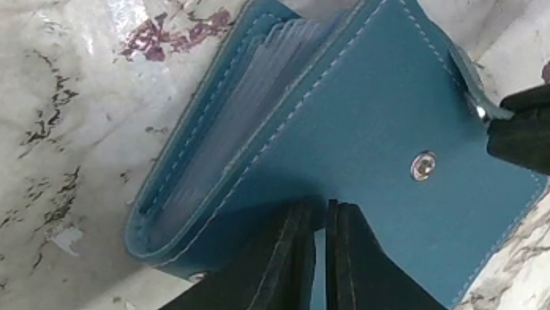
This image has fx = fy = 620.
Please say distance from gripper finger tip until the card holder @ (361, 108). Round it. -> That's about 1 inch.
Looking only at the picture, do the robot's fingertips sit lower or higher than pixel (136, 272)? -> The robot's fingertips are higher in the picture.
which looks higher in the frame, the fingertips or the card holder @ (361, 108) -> In the frame, the card holder @ (361, 108) appears higher than the fingertips.
